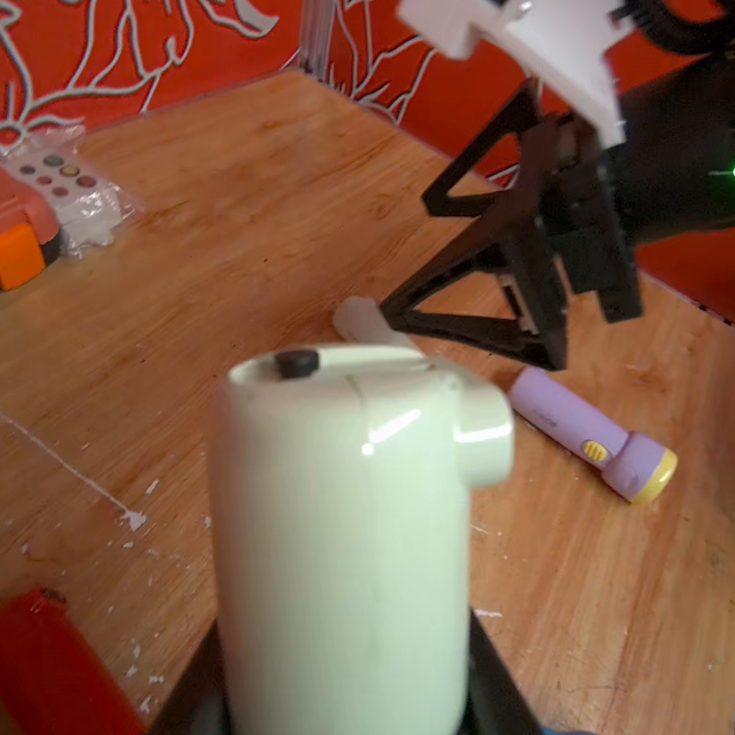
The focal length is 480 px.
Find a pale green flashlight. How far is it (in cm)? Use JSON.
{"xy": [342, 532], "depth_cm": 5.7}
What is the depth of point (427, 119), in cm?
73.6
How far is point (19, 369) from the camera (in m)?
0.336
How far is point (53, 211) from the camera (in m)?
0.373
